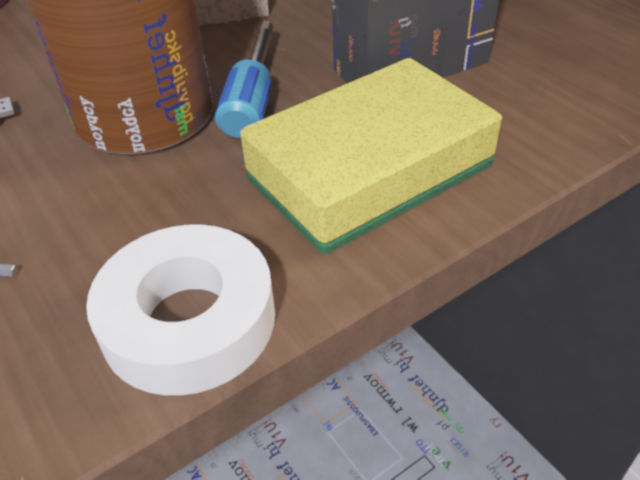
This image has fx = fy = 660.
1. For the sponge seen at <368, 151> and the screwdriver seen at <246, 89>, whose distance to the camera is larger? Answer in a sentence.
The screwdriver sits farther back.
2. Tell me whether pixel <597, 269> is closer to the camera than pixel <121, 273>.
No
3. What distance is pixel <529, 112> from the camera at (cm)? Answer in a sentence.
Its depth is about 34.8 centimeters.
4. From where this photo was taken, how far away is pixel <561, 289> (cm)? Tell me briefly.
Looks like 83.3 centimeters.
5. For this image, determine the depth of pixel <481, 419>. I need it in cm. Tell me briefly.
109.4 centimeters, roughly.
